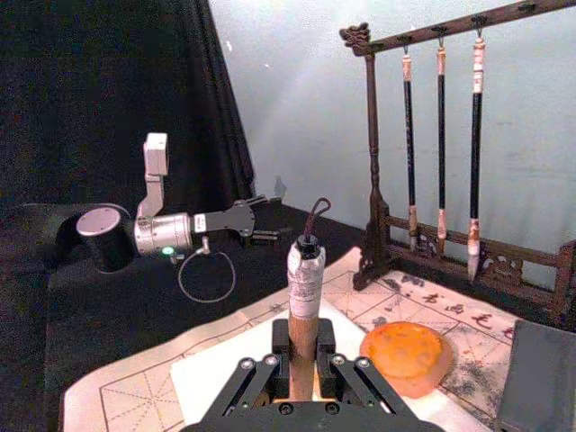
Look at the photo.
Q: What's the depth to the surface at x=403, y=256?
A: 19.9 inches
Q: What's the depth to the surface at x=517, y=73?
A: 17.0 inches
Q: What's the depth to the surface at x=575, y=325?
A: 13.7 inches
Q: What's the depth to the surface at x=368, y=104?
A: 18.9 inches
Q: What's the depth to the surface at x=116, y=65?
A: 36.6 inches
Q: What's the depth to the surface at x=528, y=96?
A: 16.9 inches
